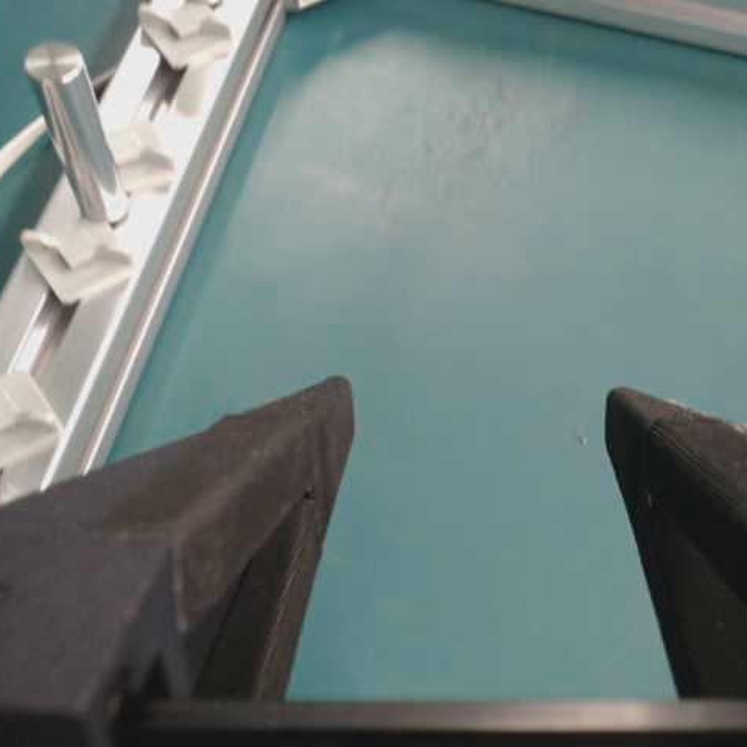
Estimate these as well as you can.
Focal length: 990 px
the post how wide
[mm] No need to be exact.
Around 11 millimeters
